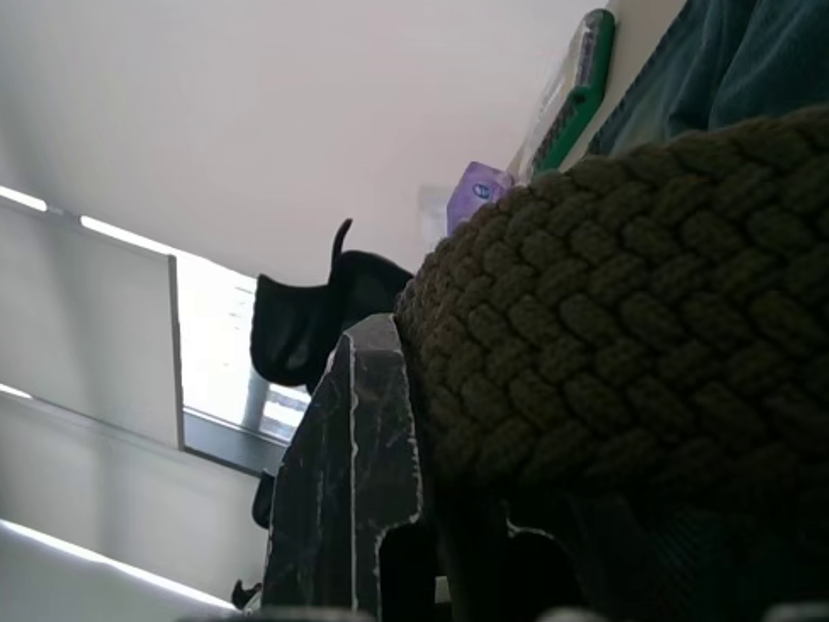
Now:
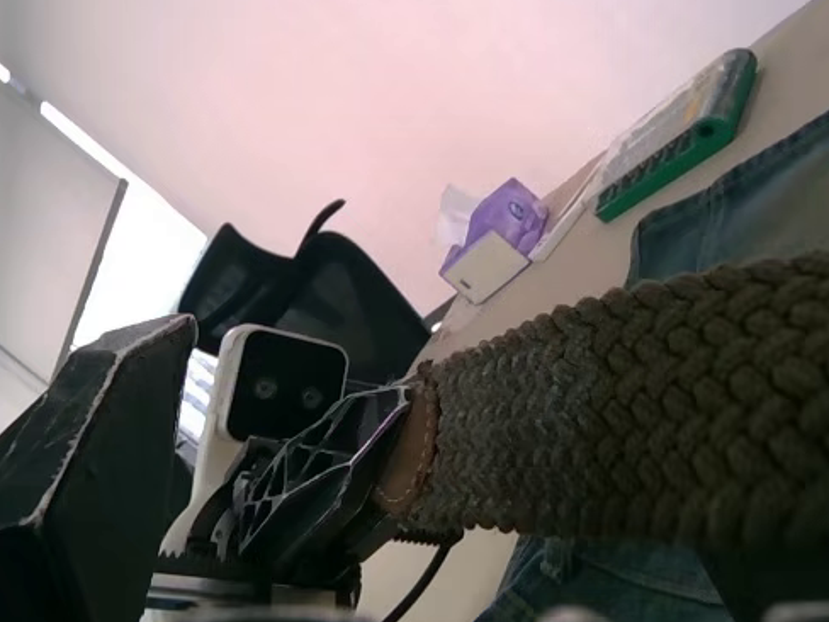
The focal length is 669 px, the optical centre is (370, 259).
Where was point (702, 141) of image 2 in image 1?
[581, 108]
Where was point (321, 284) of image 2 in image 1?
[362, 293]
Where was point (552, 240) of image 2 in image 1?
hidden
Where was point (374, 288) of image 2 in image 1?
[400, 286]
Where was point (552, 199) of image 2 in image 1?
[513, 166]
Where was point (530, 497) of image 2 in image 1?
on the gripper
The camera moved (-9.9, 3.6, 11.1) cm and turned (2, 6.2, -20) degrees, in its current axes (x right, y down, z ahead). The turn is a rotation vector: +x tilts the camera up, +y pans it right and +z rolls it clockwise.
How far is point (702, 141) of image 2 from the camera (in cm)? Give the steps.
Match in image 1: (581, 108)
Lens distortion: small
Without the rotation = (581, 108) rotated by (-2, -6.2, 20) degrees = (537, 202)
Shift in x = 537 − 702 = -165 px
Pixels from centre = 537 − 370 = 167 px
Depth = (focal length × move right − pixels from centre × move ahead) / shift = (669 × (-9.9) − 167 × 11.1) / (-165) = (-6623.1 − 1853.7) / (-165) = -8476.8 / (-165) = 51.4 cm
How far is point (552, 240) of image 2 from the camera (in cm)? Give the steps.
Match in image 1: hidden, so can't triangulate
Depth by eye ≈ 70.4 cm
